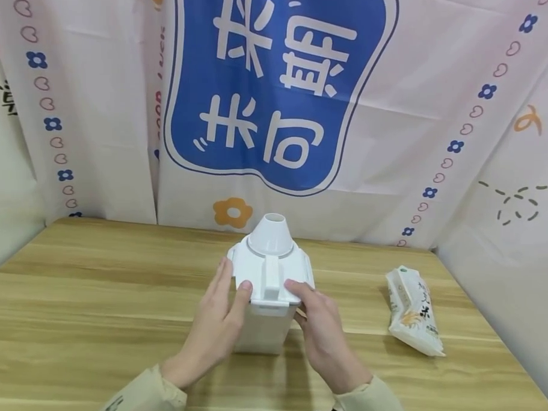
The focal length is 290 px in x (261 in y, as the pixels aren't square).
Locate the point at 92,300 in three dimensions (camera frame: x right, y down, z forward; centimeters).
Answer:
(-32.6, 18.9, 52.1)

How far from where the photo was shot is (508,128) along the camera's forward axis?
0.648m

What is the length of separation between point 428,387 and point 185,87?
722mm

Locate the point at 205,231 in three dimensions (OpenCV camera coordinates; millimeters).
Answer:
(-183, 76, 769)

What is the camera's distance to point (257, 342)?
48.1cm

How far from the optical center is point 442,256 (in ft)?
2.611

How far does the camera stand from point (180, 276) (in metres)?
0.599

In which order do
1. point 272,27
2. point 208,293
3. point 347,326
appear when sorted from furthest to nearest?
1. point 347,326
2. point 272,27
3. point 208,293

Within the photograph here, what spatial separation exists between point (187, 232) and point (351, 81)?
54.2 centimetres

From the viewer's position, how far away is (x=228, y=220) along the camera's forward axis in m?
0.744

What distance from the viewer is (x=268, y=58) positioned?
507 millimetres

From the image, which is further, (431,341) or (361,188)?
(361,188)

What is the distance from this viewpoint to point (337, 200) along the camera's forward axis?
2.415 feet

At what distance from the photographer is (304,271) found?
45.6 centimetres

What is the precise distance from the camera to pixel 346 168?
0.675 metres

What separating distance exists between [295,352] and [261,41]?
23.29 inches

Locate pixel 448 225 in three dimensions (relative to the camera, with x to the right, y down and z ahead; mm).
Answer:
(481, 60, 799)

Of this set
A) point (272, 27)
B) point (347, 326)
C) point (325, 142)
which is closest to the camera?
point (272, 27)

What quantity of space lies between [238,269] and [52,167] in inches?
21.34

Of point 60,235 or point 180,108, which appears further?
point 60,235

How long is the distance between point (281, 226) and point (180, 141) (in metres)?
0.315

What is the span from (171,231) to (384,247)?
0.585m

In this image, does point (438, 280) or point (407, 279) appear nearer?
point (407, 279)
